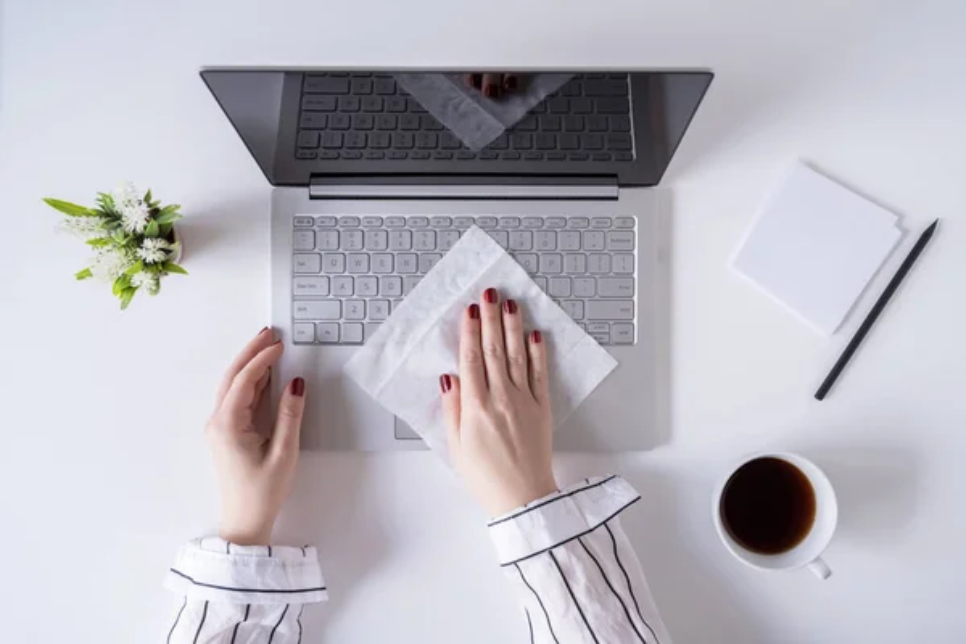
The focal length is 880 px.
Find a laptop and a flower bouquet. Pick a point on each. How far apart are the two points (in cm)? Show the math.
Laptop: at (443, 189), depth ≈ 69.8 cm
Flower bouquet: at (126, 240), depth ≈ 66.4 cm
Difference across the image ≈ 24.3 cm
Depth difference = 69.8 - 66.4 = 3.4 cm
Distance = √(difference across the image² + depth difference²) = √(24.3² + 3.4²) = 24.5 cm
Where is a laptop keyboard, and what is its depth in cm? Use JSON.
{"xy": [414, 245], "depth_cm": 70.3}
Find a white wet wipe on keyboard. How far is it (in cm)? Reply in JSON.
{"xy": [437, 337], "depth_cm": 70.3}
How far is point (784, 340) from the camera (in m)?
0.720
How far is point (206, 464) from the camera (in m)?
0.717
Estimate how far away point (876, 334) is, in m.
0.722
